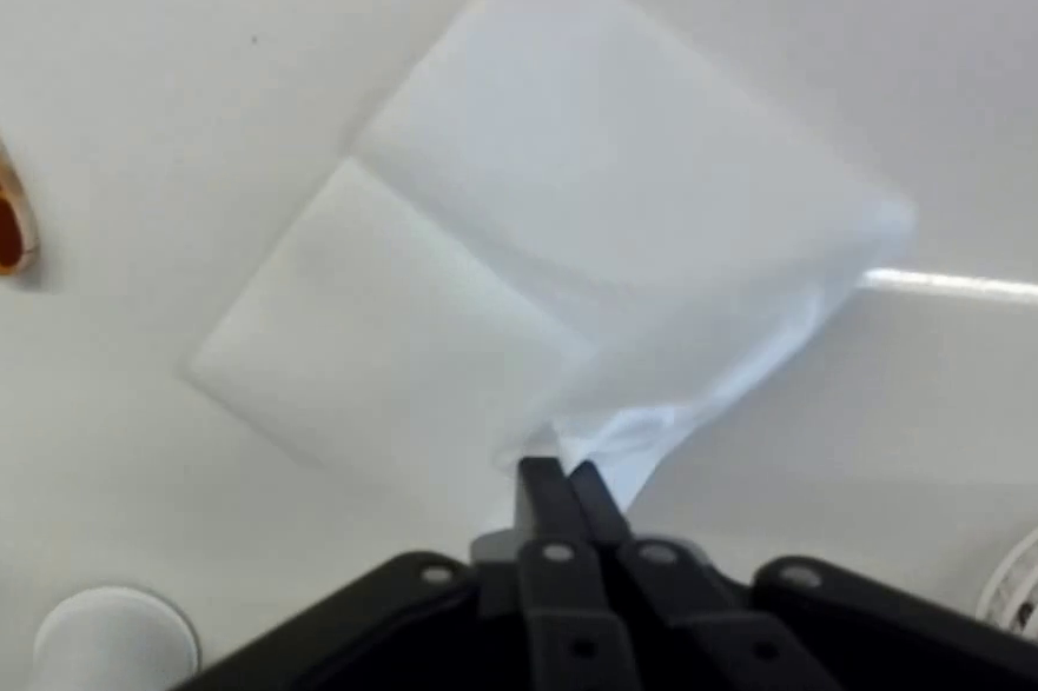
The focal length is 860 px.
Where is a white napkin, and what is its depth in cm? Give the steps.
Pixel: (582, 243)
Endpoints: (401, 491), (718, 72)
Span in the image = sqrt((718 - 401)^2 + (491 - 72)^2) = 525 px
Real span: about 14.3 cm
Distance from the camera = focal length * real span / span in the image = 860 * 14.3 / 525 = 23.4 cm
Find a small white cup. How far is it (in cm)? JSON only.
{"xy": [116, 643], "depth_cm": 25.1}
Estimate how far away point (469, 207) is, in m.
0.232
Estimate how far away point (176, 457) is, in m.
0.256
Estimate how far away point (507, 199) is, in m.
0.231
